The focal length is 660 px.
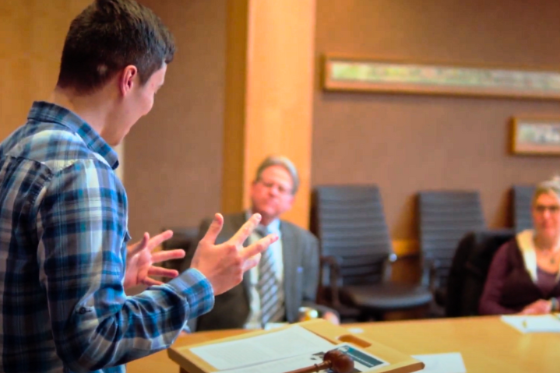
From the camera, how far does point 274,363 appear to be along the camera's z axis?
1.45 m

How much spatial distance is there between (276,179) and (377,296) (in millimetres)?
1465

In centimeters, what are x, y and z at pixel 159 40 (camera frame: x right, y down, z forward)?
(-20, -24, 108)

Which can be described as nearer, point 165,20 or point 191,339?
point 191,339

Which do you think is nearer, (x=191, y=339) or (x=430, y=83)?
(x=191, y=339)

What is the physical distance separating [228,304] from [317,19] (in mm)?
2547

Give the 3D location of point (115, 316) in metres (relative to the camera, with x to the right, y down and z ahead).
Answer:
(-0.24, 0.19, 0.96)

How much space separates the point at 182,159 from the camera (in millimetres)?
4579

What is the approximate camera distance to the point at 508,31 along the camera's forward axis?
16.2ft

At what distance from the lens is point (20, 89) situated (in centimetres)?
407

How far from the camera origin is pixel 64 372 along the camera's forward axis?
1.02 m

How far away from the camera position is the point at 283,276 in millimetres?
2622

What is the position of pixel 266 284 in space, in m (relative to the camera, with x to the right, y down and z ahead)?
(-0.05, 0.38, 2.59)

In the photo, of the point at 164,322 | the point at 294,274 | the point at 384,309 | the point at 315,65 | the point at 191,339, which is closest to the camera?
the point at 164,322

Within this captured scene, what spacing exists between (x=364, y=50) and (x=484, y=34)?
38.6 inches

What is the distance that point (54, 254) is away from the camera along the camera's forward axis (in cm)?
92

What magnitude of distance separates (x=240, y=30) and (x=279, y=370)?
2655 mm

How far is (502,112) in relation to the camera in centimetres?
498

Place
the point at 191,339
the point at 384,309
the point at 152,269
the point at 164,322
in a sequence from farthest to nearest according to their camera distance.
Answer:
the point at 384,309, the point at 191,339, the point at 152,269, the point at 164,322

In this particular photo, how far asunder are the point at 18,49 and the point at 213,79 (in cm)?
126

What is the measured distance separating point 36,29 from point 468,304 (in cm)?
298

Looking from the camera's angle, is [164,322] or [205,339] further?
[205,339]

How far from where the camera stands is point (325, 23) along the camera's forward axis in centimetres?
450
